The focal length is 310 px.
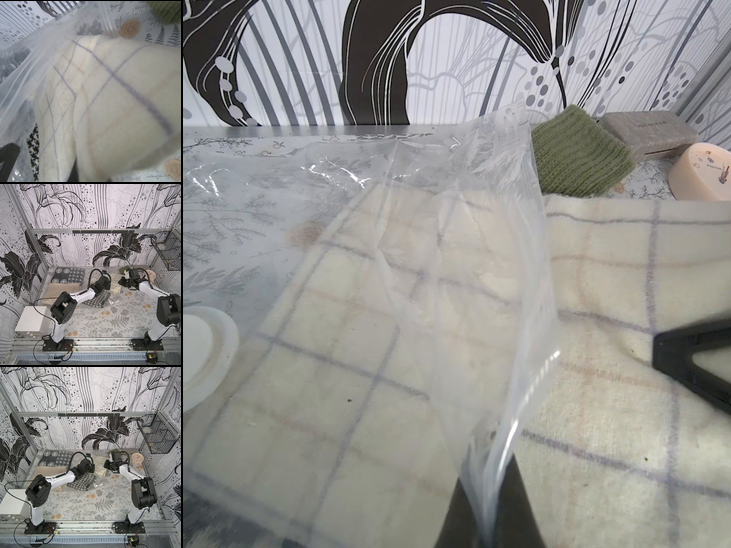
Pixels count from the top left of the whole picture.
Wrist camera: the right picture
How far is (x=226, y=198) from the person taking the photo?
0.907 ft

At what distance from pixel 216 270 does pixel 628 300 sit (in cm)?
28.7

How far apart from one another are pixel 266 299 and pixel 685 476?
0.271 metres

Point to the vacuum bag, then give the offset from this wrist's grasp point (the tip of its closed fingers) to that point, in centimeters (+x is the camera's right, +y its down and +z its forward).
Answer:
(373, 213), offset (-8.0, -10.0, 18.2)

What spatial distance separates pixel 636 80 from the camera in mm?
442

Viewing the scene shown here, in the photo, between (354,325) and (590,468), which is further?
(354,325)

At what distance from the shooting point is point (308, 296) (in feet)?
0.776

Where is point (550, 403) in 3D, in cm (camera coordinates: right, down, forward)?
(4.7, 6.0, 14.9)

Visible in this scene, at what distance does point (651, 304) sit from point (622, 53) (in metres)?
0.395

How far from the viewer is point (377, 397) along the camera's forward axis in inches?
7.07

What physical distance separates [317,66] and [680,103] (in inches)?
21.84

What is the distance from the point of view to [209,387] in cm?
20.8

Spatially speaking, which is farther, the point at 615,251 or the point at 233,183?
the point at 233,183

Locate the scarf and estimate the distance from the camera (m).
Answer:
[633,284], 0.177 m

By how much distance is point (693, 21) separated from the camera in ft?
1.285

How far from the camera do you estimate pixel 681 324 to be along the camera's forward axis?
15.6cm

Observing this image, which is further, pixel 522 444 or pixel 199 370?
pixel 199 370

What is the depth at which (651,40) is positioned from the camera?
1.303 feet

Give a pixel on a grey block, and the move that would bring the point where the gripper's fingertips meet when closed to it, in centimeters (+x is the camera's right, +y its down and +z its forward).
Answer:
(642, 128), offset (24.8, -23.9, 30.9)

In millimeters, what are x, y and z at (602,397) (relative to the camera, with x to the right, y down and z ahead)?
(73, 57, 147)
